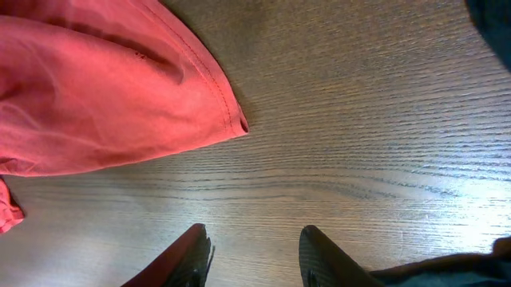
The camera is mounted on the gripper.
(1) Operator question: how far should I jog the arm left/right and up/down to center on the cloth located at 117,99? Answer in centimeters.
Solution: Shift it 11.8cm left and 1.3cm up.
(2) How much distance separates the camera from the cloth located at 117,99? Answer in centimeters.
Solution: Approximately 22.2cm.
